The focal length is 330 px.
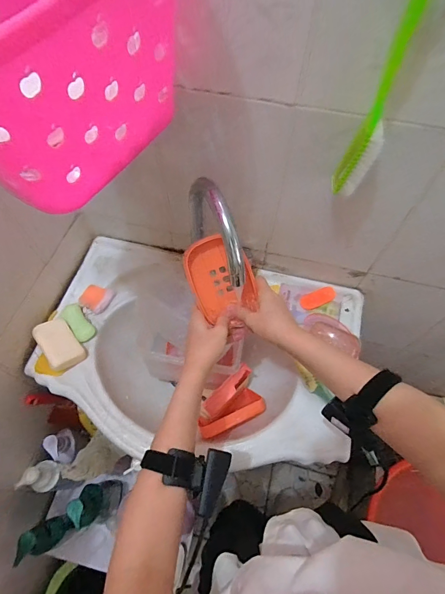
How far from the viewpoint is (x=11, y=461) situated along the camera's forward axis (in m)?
0.660

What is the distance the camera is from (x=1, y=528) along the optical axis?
668mm

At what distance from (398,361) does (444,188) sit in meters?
0.764

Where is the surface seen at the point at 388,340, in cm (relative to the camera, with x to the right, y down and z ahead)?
(52.9, 13.8, 105.6)

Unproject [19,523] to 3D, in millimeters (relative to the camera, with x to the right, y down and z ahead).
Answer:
(-444, 495, 726)

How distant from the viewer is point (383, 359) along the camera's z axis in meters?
1.096

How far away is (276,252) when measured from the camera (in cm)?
65.2

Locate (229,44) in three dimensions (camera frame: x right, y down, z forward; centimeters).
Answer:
(0.8, -27.5, 36.0)

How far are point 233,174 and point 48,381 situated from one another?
1.594 ft

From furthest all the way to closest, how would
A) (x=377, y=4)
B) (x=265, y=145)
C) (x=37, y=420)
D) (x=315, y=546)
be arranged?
(x=37, y=420) > (x=265, y=145) > (x=315, y=546) > (x=377, y=4)

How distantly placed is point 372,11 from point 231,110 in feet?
0.577

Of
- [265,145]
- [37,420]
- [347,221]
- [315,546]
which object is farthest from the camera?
[37,420]

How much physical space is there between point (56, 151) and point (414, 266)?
22.89 inches

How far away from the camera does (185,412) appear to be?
1.299 ft

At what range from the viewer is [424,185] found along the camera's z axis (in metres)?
0.458

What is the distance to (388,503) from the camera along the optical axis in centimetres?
84.6

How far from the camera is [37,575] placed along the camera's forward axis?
92.7 centimetres

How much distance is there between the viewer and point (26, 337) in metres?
0.621

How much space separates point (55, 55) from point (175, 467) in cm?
38.2

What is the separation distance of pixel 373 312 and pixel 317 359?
2.366ft

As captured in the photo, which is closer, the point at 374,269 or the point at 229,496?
the point at 374,269

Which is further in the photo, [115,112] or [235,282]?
[235,282]

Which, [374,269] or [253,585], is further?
[374,269]
